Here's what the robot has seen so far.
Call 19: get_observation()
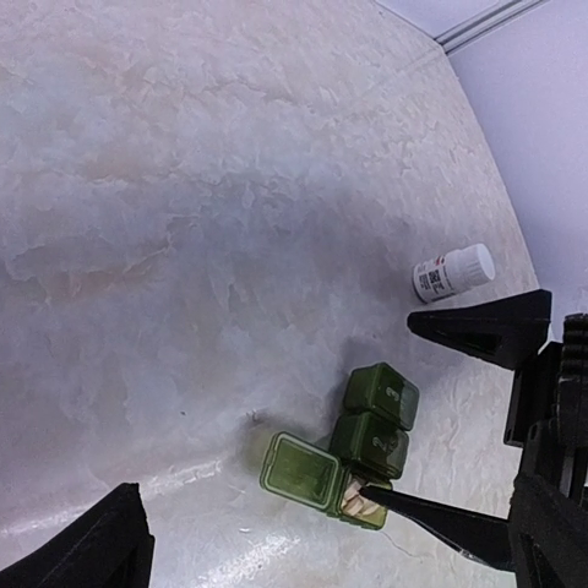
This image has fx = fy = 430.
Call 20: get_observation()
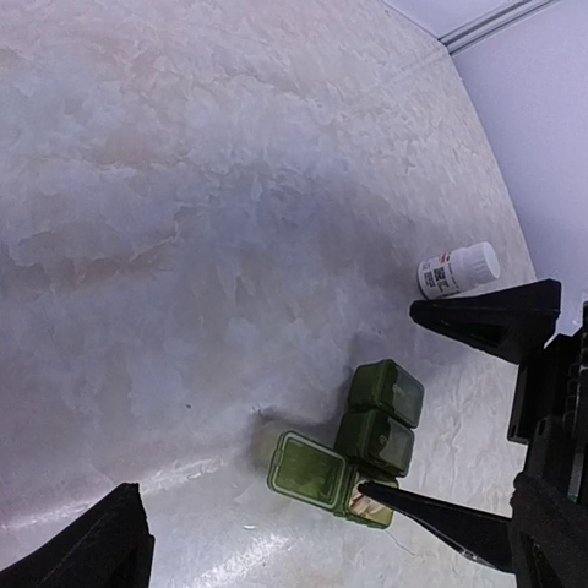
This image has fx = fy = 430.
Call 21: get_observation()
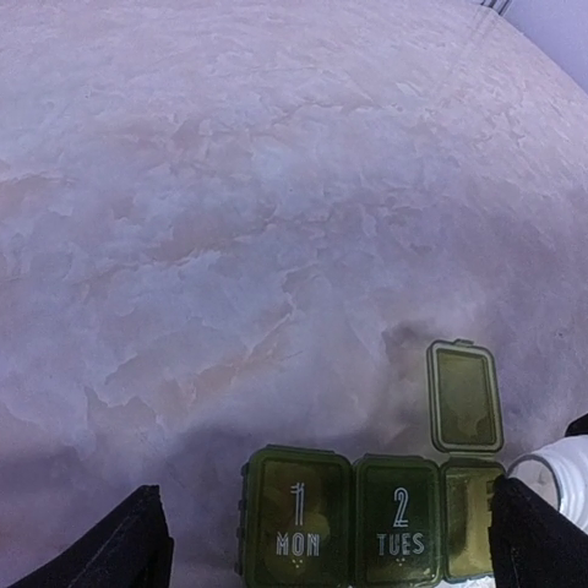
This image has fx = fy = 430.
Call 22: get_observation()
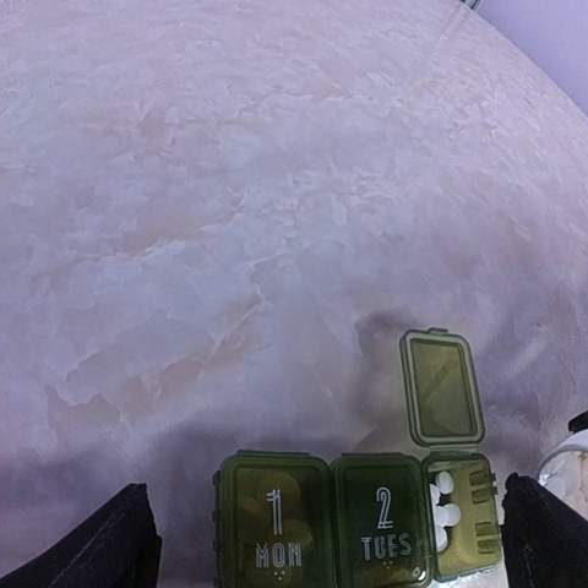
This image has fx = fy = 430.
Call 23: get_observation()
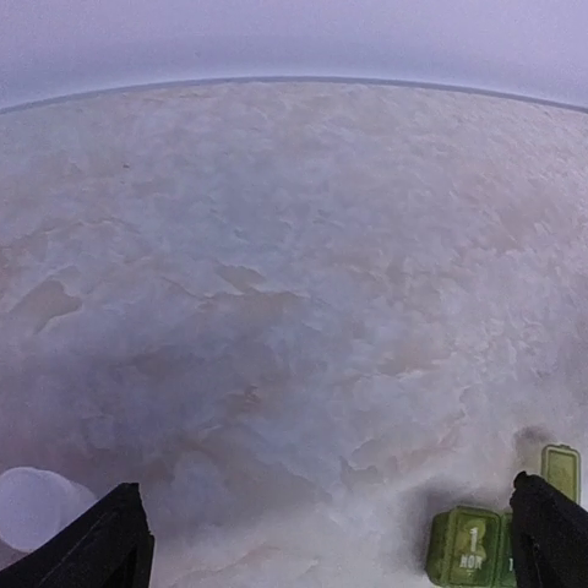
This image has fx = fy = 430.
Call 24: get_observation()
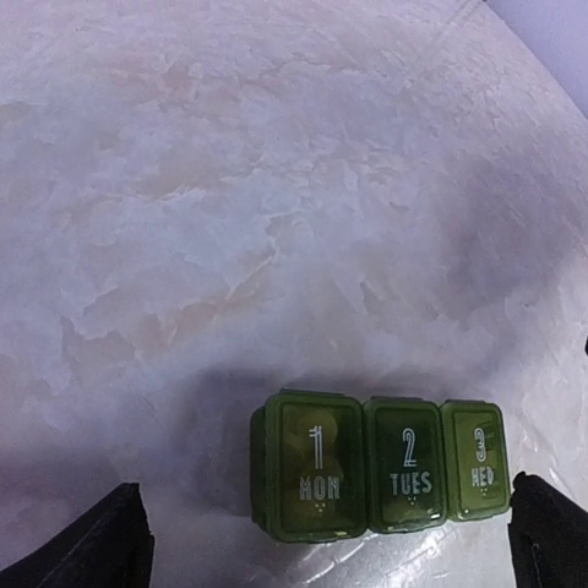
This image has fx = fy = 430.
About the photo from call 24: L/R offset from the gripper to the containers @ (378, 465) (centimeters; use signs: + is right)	+1.4
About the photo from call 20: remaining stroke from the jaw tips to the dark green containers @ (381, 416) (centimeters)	10.4
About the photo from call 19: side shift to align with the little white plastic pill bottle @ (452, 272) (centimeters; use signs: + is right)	+9.5
